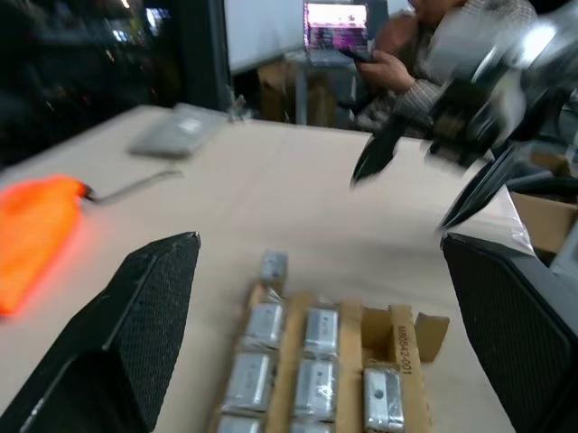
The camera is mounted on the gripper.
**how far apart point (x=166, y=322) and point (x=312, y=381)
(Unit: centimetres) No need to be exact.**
18 cm

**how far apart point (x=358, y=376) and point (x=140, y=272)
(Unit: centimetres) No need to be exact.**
22 cm

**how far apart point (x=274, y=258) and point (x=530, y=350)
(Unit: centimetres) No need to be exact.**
28 cm

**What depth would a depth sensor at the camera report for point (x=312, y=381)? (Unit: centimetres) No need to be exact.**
23 cm

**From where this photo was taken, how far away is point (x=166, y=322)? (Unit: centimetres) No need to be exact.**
8 cm

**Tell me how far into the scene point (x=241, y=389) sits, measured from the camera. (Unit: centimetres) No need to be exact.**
23 cm

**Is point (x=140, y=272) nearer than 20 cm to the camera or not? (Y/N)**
Y

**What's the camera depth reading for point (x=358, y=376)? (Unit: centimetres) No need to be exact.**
25 cm

